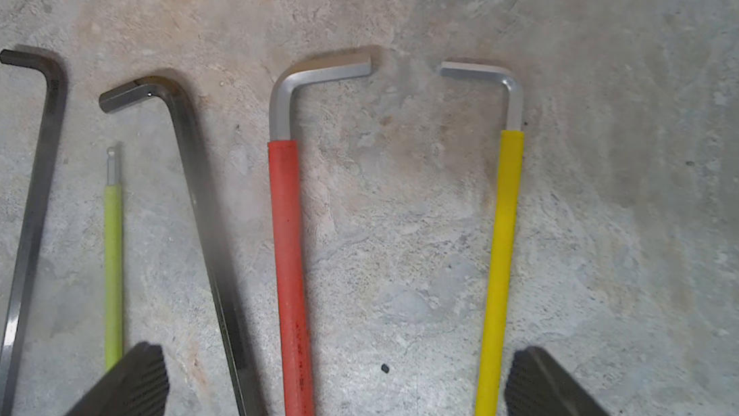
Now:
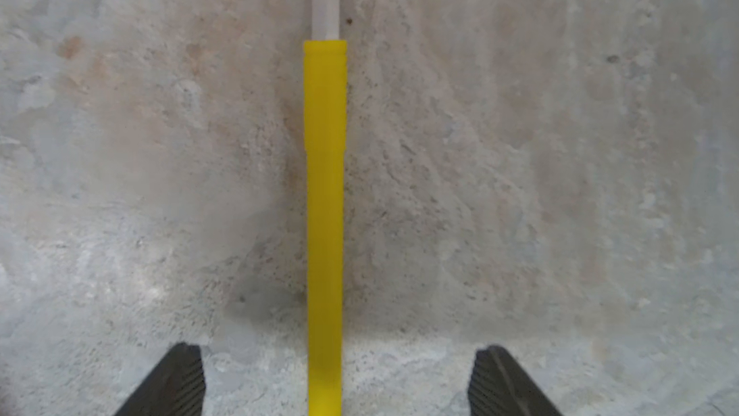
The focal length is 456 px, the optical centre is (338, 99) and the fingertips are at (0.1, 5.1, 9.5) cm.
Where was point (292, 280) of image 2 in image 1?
[480, 261]
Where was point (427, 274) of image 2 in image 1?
[562, 276]
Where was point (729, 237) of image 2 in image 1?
out of view
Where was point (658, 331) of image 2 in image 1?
[736, 358]
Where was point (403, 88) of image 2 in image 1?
[554, 162]
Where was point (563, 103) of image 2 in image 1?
[656, 185]
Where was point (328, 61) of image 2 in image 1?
[513, 141]
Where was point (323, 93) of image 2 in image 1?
[509, 157]
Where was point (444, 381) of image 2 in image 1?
[570, 352]
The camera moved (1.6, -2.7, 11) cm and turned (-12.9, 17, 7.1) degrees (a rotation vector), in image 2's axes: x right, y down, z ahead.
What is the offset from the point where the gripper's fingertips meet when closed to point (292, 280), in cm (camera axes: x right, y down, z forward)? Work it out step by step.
In image 1: (480, 261)
Lens distortion: small
Corrected for the turn = (480, 261) rotated by (12.9, -17, -7.1) degrees = (348, 138)
Disparity in y = 138 - 280 = -142 px
Pixels from centre = 138 - 99 = 39 px
Depth = (focal length * move down - pixels from centre * move ahead) / disparity = (456 * (-2.7) - 39 * 11) / (-142) = (-1231.2 - 429) / (-142) = -1660.2 / (-142) = 11.7 cm
Right of the camera: about -1.2 cm
Down from the camera: about 4.3 cm
From the fingertips = (right, down, depth) - fingertips = (-1.2, 4.3, 11.7) - (0.1, 5.1, 9.5) = (-1.3, -0.8, 2.2) cm
Between the fingers? no
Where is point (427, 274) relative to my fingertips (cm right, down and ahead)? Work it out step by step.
In image 1: (562, 276)
Lens distortion: small
Corrected for the turn = (562, 276) rotated by (12.9, -17, -7.1) degrees = (416, 138)
Disparity in y = 138 - 274 = -136 px
Pixels from centre = 138 - 99 = 39 px
Depth = (focal length * move down - pixels from centre * move ahead) / disparity = (456 * (-2.7) - 39 * 11) / (-136) = (-1231.2 - 429) / (-136) = -1660.2 / (-136) = 12.2 cm
Right of the camera: about 2.4 cm
Down from the camera: about 4.3 cm
From the fingertips = (right, down, depth) - fingertips = (2.4, 4.3, 12.2) - (0.1, 5.1, 9.5) = (2.3, -0.8, 2.7) cm
Between the fingers? no
